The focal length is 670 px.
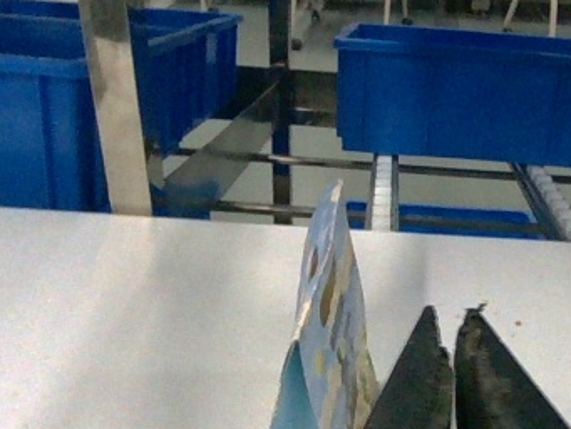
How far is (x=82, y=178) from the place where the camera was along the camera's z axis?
2.320 feet

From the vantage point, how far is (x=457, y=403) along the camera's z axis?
91 millimetres

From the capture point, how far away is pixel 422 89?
3.156ft

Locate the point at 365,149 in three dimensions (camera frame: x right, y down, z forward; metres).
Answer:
(0.124, -0.099, 1.018)

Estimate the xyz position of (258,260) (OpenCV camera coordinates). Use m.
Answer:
(-0.021, 0.038, 0.568)

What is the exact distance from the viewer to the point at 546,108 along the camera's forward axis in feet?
3.096

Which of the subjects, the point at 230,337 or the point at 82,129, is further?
the point at 82,129

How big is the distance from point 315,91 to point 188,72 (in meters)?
0.372

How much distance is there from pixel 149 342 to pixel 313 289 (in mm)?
230

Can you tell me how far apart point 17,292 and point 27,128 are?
7.99 inches

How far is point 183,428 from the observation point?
16.98 inches

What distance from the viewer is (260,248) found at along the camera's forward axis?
22.86 inches

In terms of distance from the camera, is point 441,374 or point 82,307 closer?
point 441,374

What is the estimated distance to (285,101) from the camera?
1.318 metres

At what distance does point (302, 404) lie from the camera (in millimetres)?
292

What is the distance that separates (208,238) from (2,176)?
0.829 feet

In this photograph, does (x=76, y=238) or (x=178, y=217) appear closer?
(x=76, y=238)

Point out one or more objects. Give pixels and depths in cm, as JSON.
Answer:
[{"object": "flower bag", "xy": [325, 334], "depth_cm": 31.9}]
